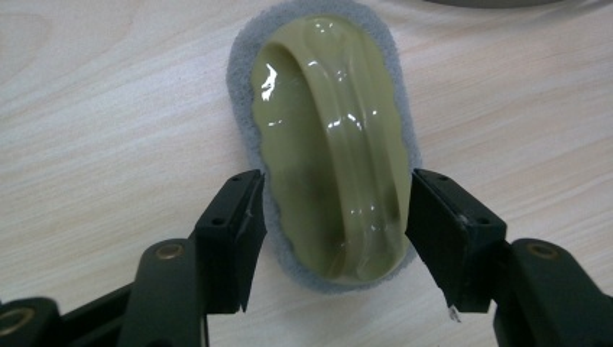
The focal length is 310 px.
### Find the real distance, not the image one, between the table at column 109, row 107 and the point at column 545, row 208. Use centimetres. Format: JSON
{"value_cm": 25.0}

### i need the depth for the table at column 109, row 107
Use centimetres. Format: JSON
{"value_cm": 14.7}

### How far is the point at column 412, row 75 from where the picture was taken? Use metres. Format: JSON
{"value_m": 0.167}

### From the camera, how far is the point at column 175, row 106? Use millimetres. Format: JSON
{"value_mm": 151}

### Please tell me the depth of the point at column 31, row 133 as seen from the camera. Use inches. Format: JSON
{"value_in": 5.7}

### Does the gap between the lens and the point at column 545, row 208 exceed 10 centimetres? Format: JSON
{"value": true}

